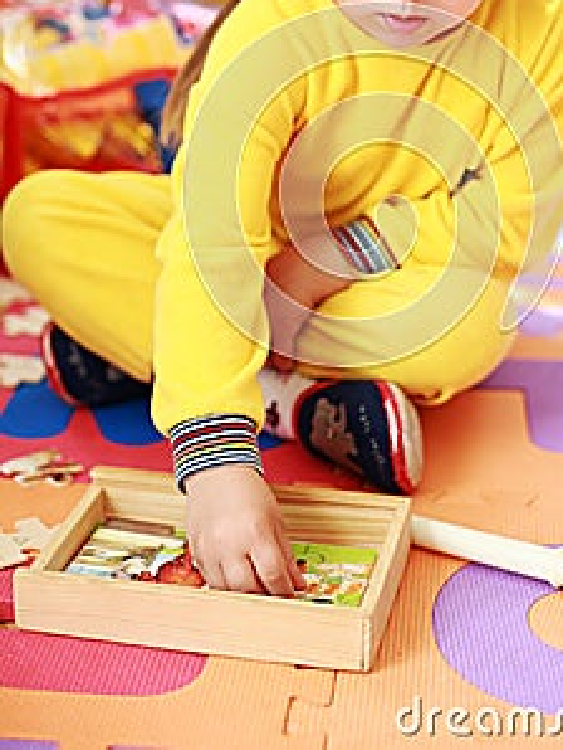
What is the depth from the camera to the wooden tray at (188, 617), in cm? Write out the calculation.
Opposite edges: (12, 574), (389, 619)
Actual span across the line of sight ~ 21.6 cm
Span in pixels = sqrt((389 - 12)**2 + (619 - 574)**2) = 380 px
Focal length ~ 1650 px
Distance from the camera = focal length * actual span / span in pixels = 1650 * 21.6 / 380 = 93.8 cm
